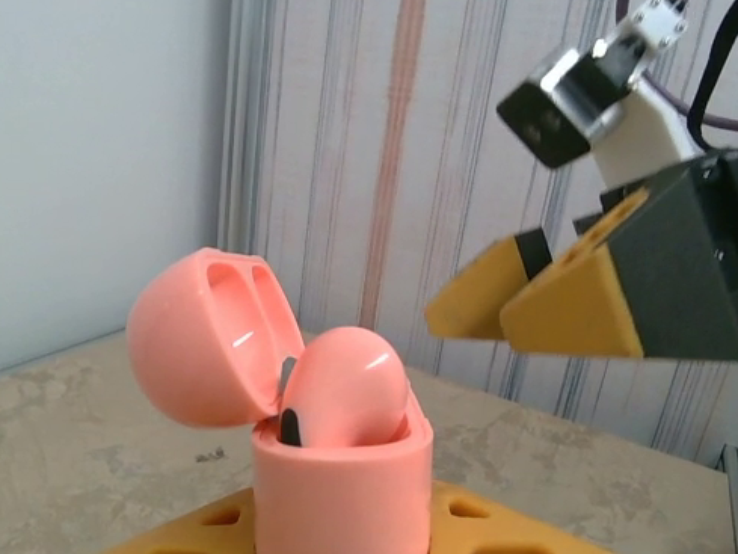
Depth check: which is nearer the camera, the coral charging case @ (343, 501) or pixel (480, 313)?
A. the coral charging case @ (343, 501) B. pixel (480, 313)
A
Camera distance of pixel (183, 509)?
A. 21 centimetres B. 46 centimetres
B
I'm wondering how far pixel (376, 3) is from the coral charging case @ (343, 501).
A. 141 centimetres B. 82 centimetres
B
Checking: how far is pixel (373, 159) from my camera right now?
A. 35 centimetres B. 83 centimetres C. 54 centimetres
B
